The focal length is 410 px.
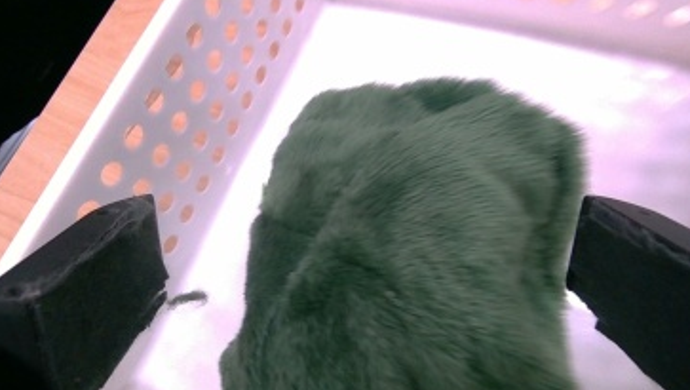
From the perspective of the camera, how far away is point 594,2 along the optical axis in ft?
0.570

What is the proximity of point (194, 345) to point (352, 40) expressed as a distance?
16.3cm

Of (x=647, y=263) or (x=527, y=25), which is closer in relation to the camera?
(x=647, y=263)

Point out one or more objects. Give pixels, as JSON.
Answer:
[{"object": "white perforated basket", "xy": [166, 109]}, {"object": "green plush toy", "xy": [413, 252]}]

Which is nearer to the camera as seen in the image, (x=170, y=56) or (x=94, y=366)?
(x=94, y=366)

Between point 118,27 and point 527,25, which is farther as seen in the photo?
point 118,27

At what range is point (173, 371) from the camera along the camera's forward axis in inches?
6.95

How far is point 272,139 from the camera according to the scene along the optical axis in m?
0.200

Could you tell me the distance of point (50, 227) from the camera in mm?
119

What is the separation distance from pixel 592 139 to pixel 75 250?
0.186 meters

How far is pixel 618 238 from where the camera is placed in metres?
0.076

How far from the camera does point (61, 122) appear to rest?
0.239 m

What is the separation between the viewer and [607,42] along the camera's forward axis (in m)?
0.184

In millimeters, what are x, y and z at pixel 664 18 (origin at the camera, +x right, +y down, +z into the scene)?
(128, -71, 168)

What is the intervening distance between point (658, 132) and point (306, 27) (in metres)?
0.163

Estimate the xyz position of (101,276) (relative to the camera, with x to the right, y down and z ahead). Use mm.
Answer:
(-40, 13, 66)

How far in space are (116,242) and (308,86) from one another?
0.151 meters

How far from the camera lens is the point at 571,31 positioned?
187 millimetres
